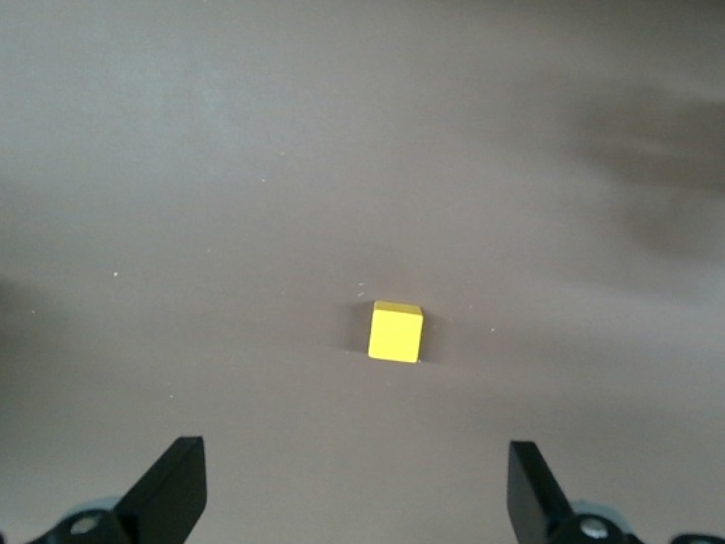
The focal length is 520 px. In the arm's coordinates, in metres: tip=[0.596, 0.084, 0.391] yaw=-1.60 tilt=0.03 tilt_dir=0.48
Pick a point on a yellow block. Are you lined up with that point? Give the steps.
Yellow block: at (395, 330)
Going straight down, the gripper lands at: (387, 287)
Error right in the picture ≈ 0.009 m
Error up in the picture ≈ -0.037 m
Picture right, in the arm's axes = (cos(yaw), sin(yaw)) = (cos(-1.60), sin(-1.60)) = (-0.029, -1.000)
Picture up, in the arm's axes = (-sin(yaw), cos(yaw)) = (1.000, -0.029)
Move = error right · picture right + error up · picture up = 0.009 · (-0.029, -1.000) + (-0.037) · (1.000, -0.029) = (-0.037, -0.008) m
Target = tip + move = (0.596, 0.084) + (-0.037, -0.008) = (0.559, 0.076) m
Length of the move = √((-0.037)² + (-0.008)²) = 0.038 m
Lined up (within 0.02 m)? 0.038 ≥ 0.02, so no
